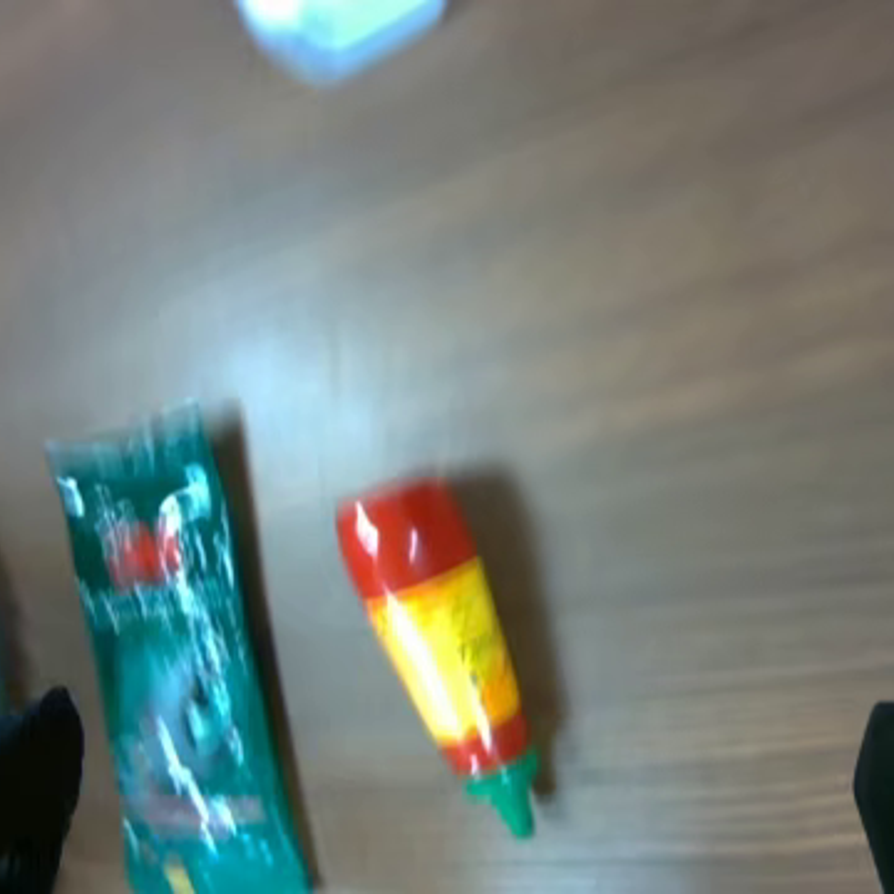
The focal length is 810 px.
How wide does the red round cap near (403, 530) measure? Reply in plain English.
The width across the red round cap near (403, 530) works out to 5.9 centimeters.
